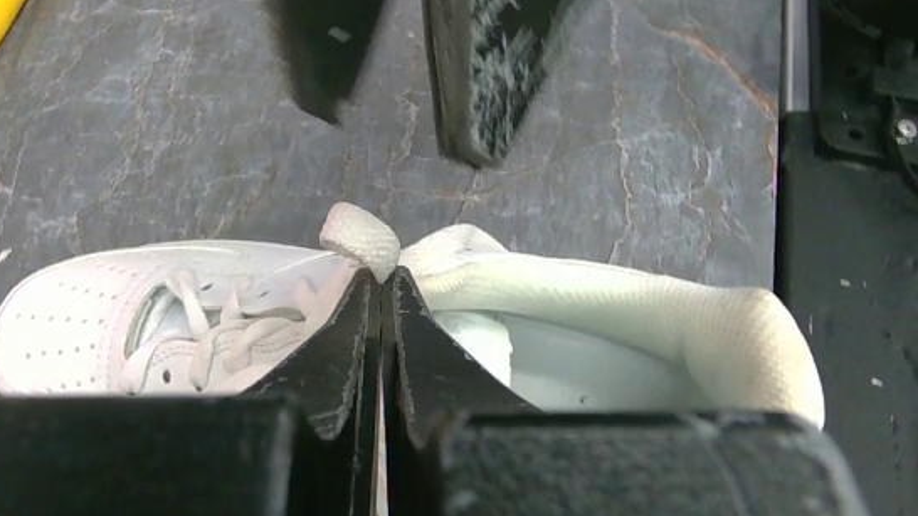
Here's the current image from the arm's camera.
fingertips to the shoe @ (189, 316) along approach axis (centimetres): 2.7
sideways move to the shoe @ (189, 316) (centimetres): 6.4 to the left
